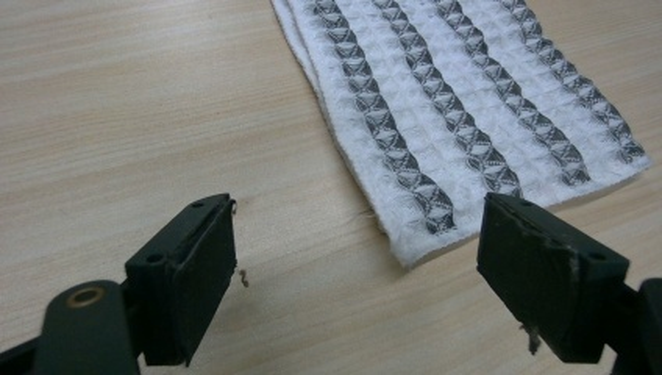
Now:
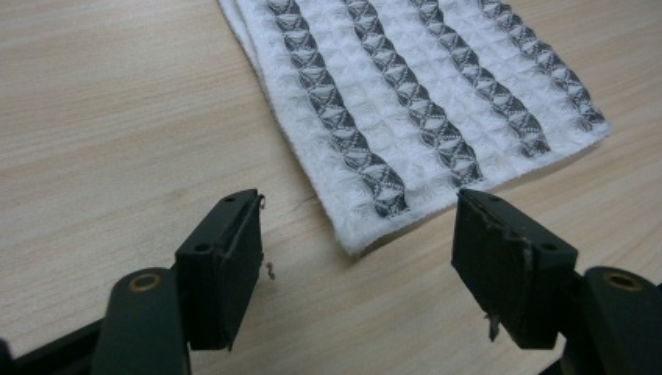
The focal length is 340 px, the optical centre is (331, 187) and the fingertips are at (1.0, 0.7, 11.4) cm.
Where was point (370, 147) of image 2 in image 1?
[420, 168]
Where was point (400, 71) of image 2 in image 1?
[448, 98]
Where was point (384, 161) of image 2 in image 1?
[433, 181]
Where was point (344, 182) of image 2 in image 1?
[397, 199]
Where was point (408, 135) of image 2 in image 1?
[455, 158]
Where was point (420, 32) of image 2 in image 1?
[466, 63]
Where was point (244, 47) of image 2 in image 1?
[305, 71]
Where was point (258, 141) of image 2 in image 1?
[318, 157]
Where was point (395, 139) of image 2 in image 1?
[443, 162]
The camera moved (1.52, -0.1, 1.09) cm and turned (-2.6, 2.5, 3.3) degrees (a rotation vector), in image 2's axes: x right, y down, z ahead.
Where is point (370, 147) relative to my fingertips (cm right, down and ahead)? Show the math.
Same point in image 1: (420, 168)
Lens distortion: small
Without the rotation = (420, 168) rotated by (2.6, -2.5, -3.3) degrees = (403, 148)
Parallax in x = 403 − 370 = 33 px
Pixels from centre = 403 − 331 = 72 px
Depth = (focal length × move right − pixels from centre × move ahead) / parallax = (340 × 1.52 − 72 × 1.09) / 33 = (516.8 − 78.48) / 33 = 438.32 / 33 = 13.3 cm
Right of the camera = (x − centre x) × depth / focal length = (370 − 331) × 13.3 / 340 = 1.5 cm
Down from the camera = (y − centre y) × depth / focal length = (147 − 187) × 13.3 / 340 = -1.6 cm
From the fingertips = (right, down, depth) − fingertips = (1.5, -1.6, 13.3) − (1.0, 0.7, 11.4) = (0.5, -2.3, 1.9) cm
Between the fingers? no
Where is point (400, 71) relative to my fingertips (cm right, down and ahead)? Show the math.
Same point in image 1: (448, 98)
Lens distortion: small
Without the rotation = (448, 98) rotated by (2.6, -2.5, -3.3) degrees = (427, 76)
Parallax in x = 427 − 400 = 27 px
Pixels from centre = 427 − 331 = 96 px
Depth = (focal length × move right − pixels from centre × move ahead) / parallax = (340 × 1.52 − 96 × 1.09) / 27 = (516.8 − 104.64) / 27 = 412.16 / 27 = 15.3 cm
Right of the camera = (x − centre x) × depth / focal length = (400 − 331) × 15.3 / 340 = 3.1 cm
Down from the camera = (y − centre y) × depth / focal length = (71 − 187) × 15.3 / 340 = -5.2 cm
From the fingertips = (right, down, depth) − fingertips = (3.1, -5.2, 15.3) − (1.0, 0.7, 11.4) = (2.1, -5.9, 3.9) cm
Between the fingers? no
